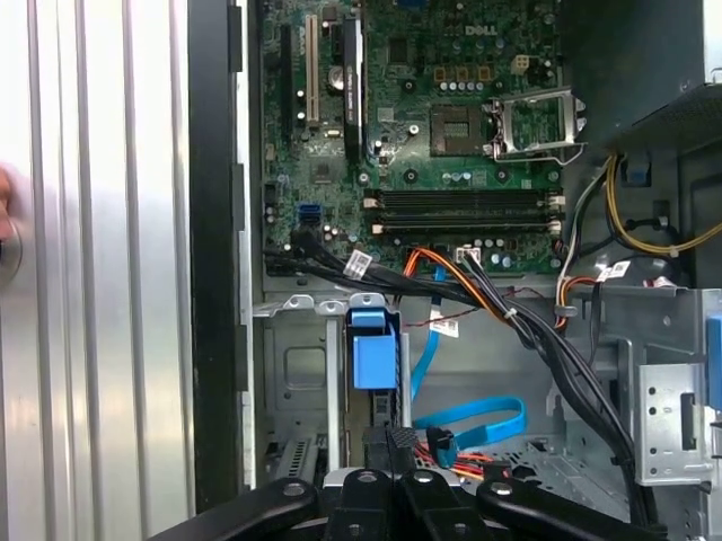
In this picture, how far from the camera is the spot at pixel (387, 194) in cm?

35.8 cm

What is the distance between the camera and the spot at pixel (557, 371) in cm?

27.5 cm

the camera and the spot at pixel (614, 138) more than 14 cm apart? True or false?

true

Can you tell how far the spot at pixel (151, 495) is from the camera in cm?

37.9 cm

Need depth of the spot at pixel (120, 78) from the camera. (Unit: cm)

38.2 cm

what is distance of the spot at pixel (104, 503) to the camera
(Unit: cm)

37.8 cm

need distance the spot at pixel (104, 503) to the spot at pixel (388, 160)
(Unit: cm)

37.6 cm

